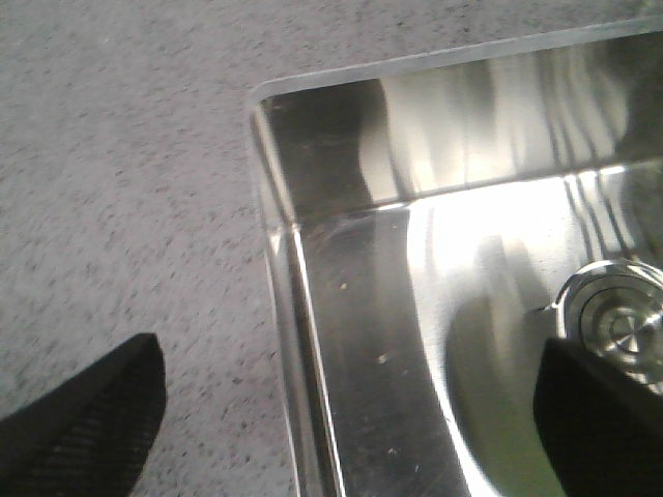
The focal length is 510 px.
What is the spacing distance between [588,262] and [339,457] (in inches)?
11.16

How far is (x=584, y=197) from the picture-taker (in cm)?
49.2

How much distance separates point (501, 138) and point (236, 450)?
12.59 inches

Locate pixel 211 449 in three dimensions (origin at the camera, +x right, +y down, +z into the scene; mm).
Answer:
(-50, 103, 237)

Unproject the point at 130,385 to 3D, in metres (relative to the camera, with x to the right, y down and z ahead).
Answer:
(-0.034, 0.029, 0.093)

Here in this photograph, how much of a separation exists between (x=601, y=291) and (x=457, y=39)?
0.923 feet

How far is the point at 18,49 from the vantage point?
33.0cm

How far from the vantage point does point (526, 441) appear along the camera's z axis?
0.417m

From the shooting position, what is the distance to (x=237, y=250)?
0.274 m

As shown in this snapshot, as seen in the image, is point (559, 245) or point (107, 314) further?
point (559, 245)

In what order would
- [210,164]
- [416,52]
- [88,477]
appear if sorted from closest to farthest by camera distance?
[88,477]
[210,164]
[416,52]

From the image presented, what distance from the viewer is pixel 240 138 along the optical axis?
11.82 inches

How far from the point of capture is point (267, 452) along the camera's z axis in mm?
236

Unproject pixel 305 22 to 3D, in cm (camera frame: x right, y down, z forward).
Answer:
(-0.9, -13.3, 33.2)

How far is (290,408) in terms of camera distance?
0.244 m

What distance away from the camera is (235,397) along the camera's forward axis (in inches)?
9.67

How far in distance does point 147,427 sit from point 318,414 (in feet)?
1.118

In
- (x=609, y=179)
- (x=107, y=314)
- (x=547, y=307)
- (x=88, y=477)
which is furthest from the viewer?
(x=609, y=179)

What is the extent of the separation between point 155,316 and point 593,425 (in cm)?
21.6

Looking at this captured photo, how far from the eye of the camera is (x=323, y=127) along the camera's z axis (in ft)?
1.182

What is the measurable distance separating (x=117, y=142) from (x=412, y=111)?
0.197 meters

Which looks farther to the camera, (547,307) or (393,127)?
(547,307)

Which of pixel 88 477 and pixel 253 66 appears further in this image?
pixel 253 66
